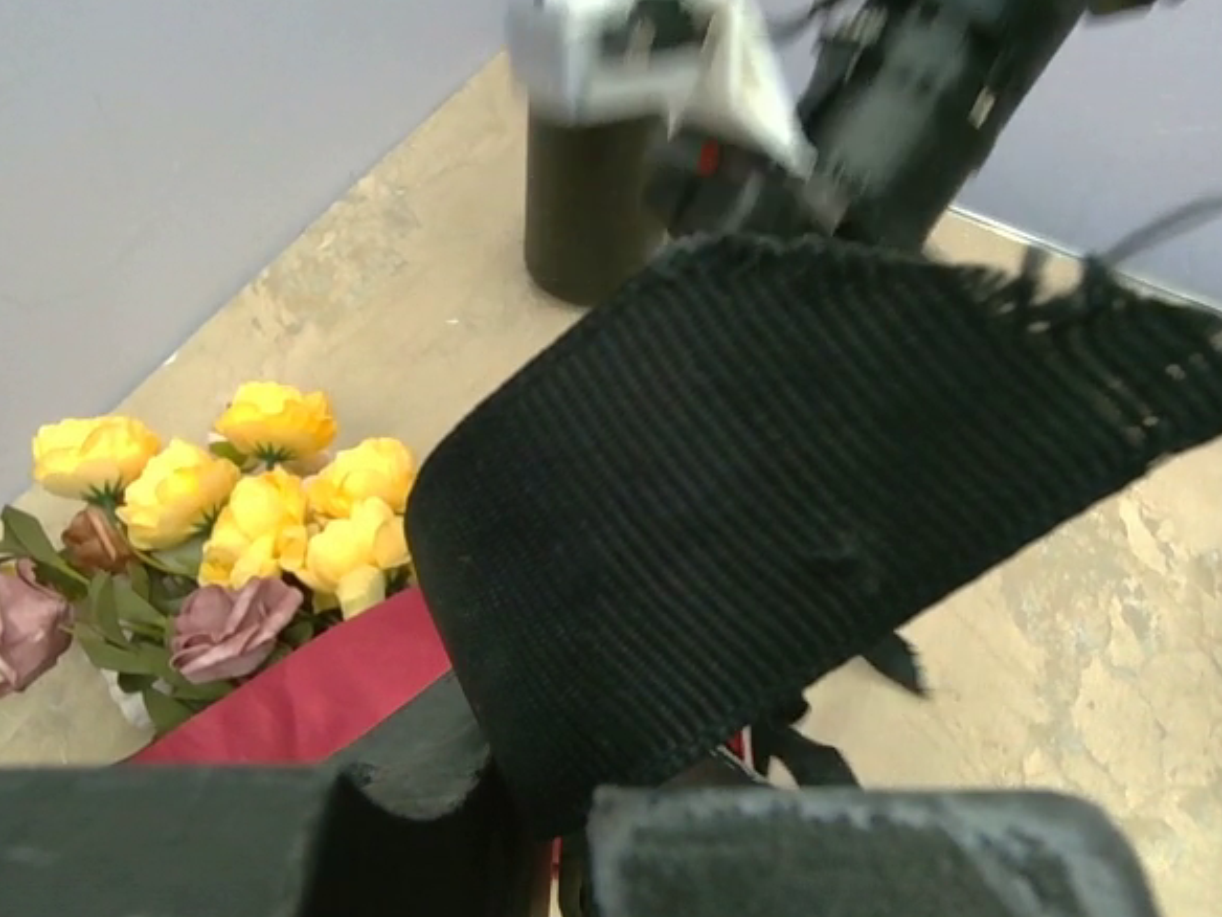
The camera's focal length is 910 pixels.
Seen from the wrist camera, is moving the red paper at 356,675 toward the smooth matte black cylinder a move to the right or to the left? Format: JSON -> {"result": "right"}
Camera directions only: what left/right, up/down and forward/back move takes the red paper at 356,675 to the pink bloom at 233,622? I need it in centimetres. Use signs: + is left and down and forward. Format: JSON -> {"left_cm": 5.2, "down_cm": -2.1, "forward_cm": 0.4}
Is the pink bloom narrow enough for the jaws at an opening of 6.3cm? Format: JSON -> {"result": true}
